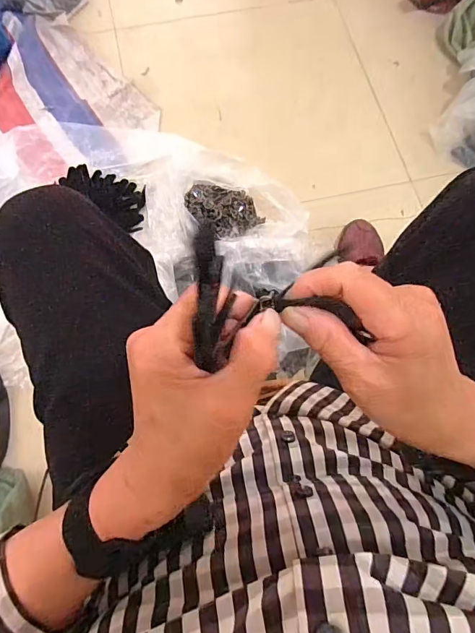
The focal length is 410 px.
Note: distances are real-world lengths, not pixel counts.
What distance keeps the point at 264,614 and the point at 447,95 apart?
1.228 m

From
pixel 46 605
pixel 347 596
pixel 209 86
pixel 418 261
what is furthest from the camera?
pixel 209 86

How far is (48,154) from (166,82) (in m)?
0.354

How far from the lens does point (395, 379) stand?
21.2 cm

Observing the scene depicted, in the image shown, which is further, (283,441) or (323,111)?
(323,111)

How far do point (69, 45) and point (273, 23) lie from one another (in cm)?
55.4

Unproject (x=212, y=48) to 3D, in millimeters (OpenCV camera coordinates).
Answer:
(-66, -716, 1045)

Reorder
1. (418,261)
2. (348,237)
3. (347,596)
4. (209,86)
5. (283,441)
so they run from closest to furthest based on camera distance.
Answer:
(347,596)
(283,441)
(418,261)
(348,237)
(209,86)

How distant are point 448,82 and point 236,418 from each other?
119.5 centimetres

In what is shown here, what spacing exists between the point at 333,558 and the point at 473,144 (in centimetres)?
101.9

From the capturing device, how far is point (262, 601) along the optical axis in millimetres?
199

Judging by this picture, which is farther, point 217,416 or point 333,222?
point 333,222

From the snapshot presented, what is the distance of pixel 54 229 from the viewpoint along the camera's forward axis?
1.302 feet

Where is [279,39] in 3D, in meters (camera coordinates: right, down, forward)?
(0.115, -0.762, 1.081)

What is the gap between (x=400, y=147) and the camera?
1.000 metres

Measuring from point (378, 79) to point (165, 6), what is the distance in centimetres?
61.3

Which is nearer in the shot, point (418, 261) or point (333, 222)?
point (418, 261)

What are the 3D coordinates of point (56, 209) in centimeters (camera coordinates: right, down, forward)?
(-18.1, -10.7, 39.3)

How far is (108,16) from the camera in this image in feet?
3.421

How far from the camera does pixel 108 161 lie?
2.900 feet

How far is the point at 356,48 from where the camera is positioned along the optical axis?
3.535ft

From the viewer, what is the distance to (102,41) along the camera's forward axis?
101.8cm

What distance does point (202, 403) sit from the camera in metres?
0.199
